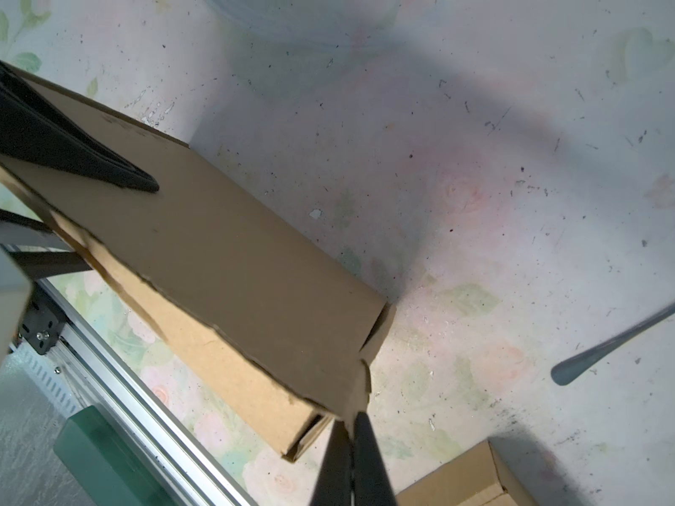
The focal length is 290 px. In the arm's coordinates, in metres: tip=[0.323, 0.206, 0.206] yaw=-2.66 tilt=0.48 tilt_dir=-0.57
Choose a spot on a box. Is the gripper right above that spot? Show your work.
Box: at (474, 480)
Where the gripper would land: (358, 396)
Offset right in the picture: about 0.070 m
Offset up in the picture: about -0.126 m
Picture right, in the arm's axes = (cos(yaw), sin(yaw)) = (cos(-2.66), sin(-2.66)) = (-0.886, -0.463)
Picture up, in the arm's axes = (-sin(yaw), cos(yaw)) = (0.463, -0.886)
Move = offset right * picture right + offset up * picture up = 0.070 * (-0.886, -0.463) + (-0.126) * (0.463, -0.886) = (-0.120, 0.079) m
Target = tip + move = (0.323, 0.206) + (-0.120, 0.079) = (0.203, 0.285) m
Distance to move = sqrt((-0.120)^2 + 0.079^2) = 0.144 m
Lined up (within 0.02 m)? 0.144 >= 0.02, so no
